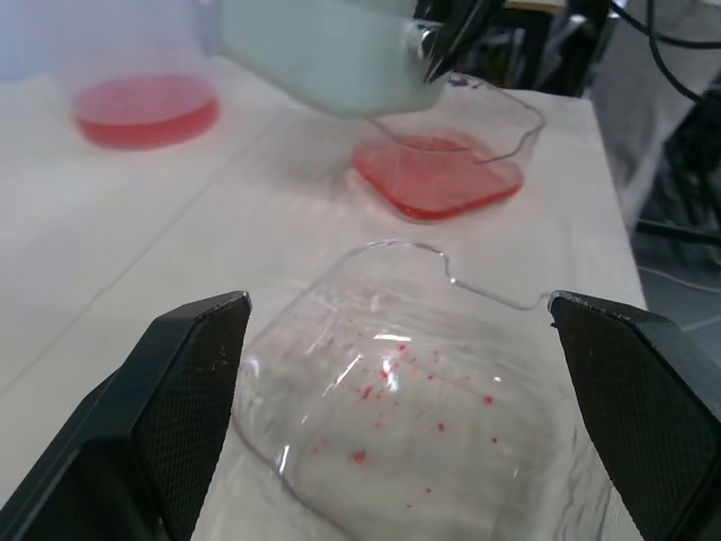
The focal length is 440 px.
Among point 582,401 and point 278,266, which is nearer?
point 582,401

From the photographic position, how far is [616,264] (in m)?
0.350

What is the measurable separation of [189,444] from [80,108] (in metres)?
0.524

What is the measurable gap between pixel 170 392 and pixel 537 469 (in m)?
0.218

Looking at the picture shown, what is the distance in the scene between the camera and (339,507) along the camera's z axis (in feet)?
0.689

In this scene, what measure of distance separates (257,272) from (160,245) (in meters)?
0.093

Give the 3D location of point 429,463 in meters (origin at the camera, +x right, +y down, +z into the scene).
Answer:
(0.034, 0.098, 0.231)

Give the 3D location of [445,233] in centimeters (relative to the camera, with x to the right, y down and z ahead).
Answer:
(6.8, -3.5, 37.4)

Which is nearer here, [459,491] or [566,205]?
[459,491]

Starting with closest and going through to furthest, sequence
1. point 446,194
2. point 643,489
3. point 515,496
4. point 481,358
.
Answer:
point 643,489, point 515,496, point 481,358, point 446,194

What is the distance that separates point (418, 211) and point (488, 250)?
7.1 centimetres

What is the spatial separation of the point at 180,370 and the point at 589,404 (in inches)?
2.93

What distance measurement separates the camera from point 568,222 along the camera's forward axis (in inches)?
15.40

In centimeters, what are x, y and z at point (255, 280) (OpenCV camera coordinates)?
(-8.0, 0.4, 32.8)

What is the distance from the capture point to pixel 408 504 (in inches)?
8.44

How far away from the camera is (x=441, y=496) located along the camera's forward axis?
0.219m

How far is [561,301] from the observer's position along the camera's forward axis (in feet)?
0.318

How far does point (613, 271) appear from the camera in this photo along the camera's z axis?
344mm

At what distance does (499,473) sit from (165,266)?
0.895 ft

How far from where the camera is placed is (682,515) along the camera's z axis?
0.203ft

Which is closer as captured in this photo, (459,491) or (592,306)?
(592,306)

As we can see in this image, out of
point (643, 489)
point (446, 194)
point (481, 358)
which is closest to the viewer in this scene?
point (643, 489)

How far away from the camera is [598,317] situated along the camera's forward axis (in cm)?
8.4
